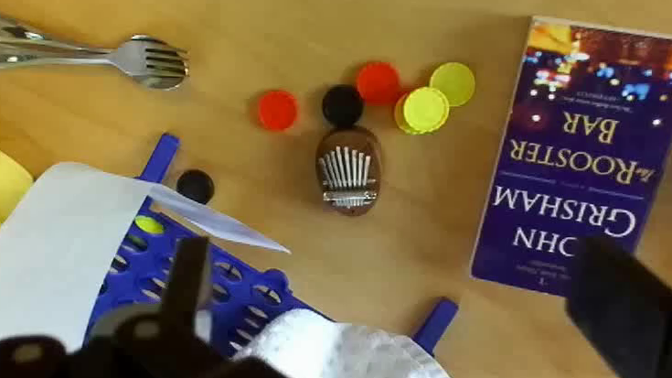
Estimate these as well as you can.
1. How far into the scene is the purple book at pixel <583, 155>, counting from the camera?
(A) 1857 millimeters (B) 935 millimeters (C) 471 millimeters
(C)
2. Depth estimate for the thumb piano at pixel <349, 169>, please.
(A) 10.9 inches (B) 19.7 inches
(B)
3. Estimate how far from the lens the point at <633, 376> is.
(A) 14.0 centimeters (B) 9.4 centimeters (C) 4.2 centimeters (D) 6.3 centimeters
(A)
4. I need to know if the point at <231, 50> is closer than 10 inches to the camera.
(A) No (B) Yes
(A)
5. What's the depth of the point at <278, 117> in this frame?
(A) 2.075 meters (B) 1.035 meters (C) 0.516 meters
(C)
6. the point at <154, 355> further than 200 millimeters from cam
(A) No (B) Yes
(A)
